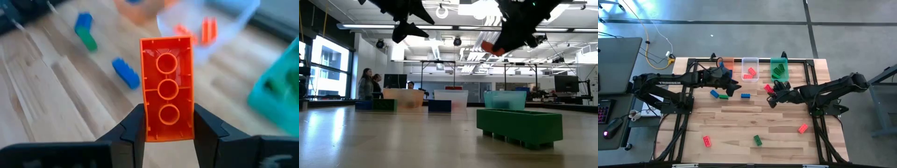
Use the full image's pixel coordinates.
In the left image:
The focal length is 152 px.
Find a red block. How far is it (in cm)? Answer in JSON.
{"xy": [168, 87], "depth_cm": 9.6}
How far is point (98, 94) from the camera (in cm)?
30.4
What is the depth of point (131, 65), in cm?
33.1
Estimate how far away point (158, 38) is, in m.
0.091
